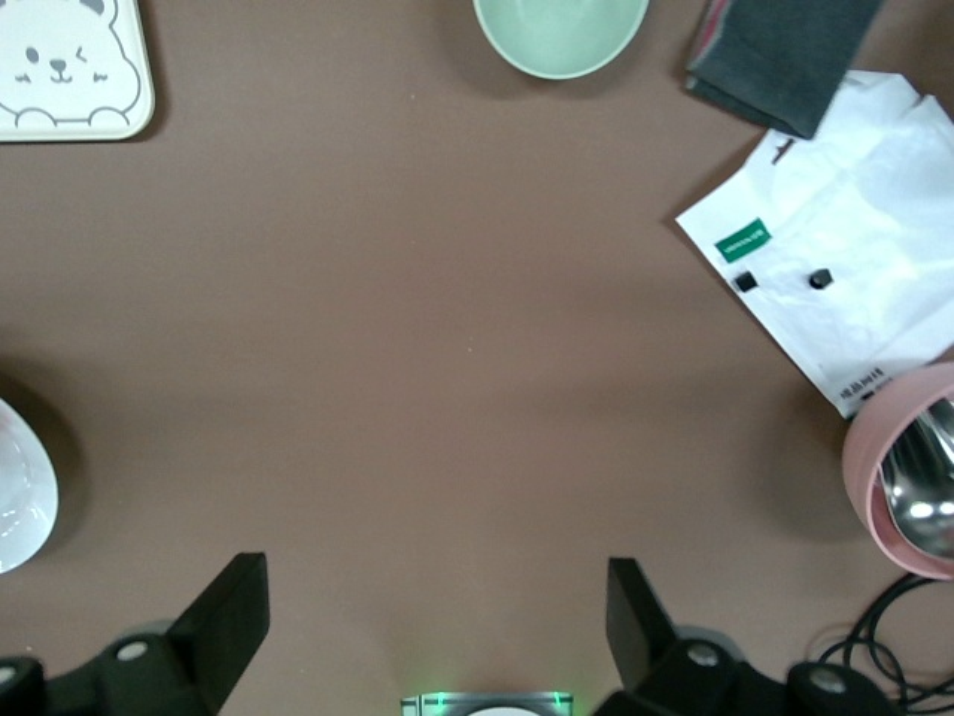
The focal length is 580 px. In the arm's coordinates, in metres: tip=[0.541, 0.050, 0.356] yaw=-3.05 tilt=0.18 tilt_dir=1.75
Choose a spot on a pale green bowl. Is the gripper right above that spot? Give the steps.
Pale green bowl: pixel (552, 38)
Where the gripper would land: (457, 308)
Gap right in the picture ≈ 0.077 m
Gap up in the picture ≈ 0.210 m
Picture right, in the arm's axes = (cos(yaw), sin(yaw)) = (cos(-3.05), sin(-3.05)) = (-0.996, -0.091)
Picture up, in the arm's axes = (-sin(yaw), cos(yaw)) = (0.091, -0.996)
Move = gap right × picture right + gap up × picture up = 0.077 × (-0.996, -0.091) + 0.210 × (0.091, -0.996) = (-0.058, -0.216) m
Goal = tip + move = (0.541, 0.050) + (-0.058, -0.216) = (0.483, -0.166) m
Length of the move = √((-0.058)² + (-0.216)²) = 0.224 m
Lined up (within 0.02 m)? 0.224 ≥ 0.02, so no
